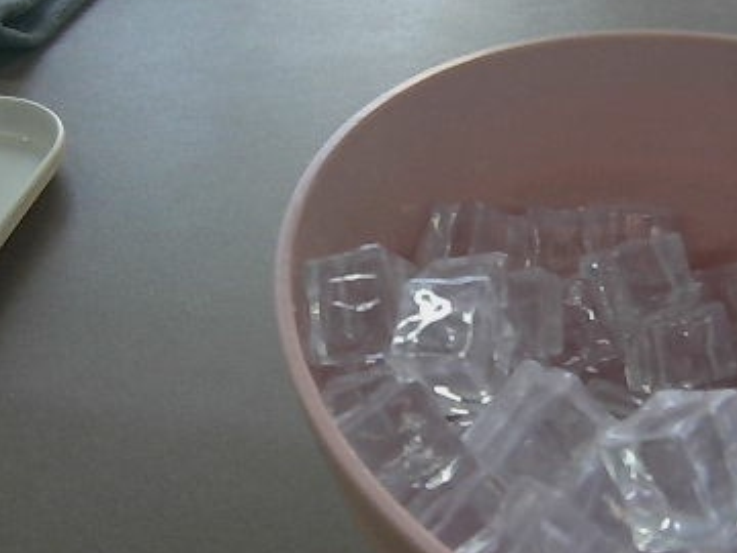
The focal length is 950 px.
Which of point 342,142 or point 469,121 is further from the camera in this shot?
point 469,121

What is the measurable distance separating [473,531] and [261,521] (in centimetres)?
9.8

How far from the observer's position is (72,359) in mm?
310

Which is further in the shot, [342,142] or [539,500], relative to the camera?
[342,142]

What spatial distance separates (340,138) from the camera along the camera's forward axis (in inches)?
9.02

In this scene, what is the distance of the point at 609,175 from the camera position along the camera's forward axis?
0.932ft

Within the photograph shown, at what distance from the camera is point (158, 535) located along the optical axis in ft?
0.855

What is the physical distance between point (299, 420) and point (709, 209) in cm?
14.1

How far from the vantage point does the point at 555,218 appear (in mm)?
274

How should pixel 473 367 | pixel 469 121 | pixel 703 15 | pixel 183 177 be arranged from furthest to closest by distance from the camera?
1. pixel 703 15
2. pixel 183 177
3. pixel 469 121
4. pixel 473 367

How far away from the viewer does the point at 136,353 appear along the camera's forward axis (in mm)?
312

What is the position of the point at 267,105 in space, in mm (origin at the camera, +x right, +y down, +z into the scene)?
(-44, -75, 424)

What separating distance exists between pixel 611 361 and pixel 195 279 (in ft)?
0.508

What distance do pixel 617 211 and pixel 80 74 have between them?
270 millimetres

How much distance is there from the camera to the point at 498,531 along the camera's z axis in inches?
6.95

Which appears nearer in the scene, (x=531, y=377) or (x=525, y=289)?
(x=531, y=377)

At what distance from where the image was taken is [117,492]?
0.272 m

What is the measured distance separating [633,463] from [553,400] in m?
0.020

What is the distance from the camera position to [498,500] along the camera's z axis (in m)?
0.185

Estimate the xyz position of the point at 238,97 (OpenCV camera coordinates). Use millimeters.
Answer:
(-57, -79, 428)

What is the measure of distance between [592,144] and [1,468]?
196 mm

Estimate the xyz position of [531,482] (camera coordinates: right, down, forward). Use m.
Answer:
(0.032, 0.040, 0.183)

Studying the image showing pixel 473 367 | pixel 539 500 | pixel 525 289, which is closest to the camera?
pixel 539 500
